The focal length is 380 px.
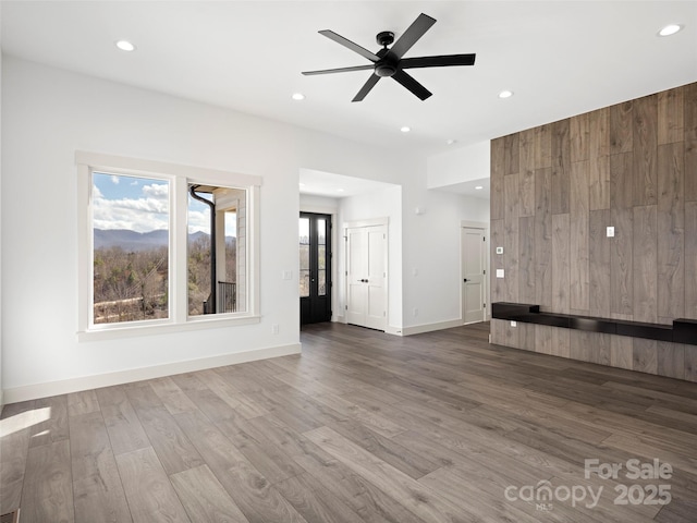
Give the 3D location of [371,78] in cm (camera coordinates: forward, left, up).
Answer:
(335, -21, 160)

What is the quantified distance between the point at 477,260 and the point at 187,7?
22.5 ft

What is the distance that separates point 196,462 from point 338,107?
13.2 feet

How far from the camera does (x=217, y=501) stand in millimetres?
2090

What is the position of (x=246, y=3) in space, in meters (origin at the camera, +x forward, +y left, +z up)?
(2.85, 0.76, 1.92)

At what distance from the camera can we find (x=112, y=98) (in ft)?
13.3

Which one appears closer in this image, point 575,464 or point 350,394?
point 575,464

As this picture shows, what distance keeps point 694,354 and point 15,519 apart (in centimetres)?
565

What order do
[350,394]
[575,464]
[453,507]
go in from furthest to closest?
1. [350,394]
2. [575,464]
3. [453,507]

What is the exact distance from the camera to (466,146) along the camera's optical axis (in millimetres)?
6504

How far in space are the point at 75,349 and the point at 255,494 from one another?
111 inches

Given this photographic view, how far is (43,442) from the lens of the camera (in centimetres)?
276

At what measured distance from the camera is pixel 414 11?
2.92m

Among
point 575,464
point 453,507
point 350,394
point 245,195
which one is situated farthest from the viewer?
point 245,195

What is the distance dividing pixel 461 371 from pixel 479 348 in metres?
1.36

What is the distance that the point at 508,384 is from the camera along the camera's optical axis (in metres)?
4.07

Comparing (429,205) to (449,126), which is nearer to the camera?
(449,126)

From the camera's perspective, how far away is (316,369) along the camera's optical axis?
4.58 m

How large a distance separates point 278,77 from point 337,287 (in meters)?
4.97

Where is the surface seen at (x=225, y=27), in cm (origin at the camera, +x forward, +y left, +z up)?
(313, 100, 192)

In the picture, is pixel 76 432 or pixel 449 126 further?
pixel 449 126

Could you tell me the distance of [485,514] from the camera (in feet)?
6.45

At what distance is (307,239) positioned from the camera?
7.93m
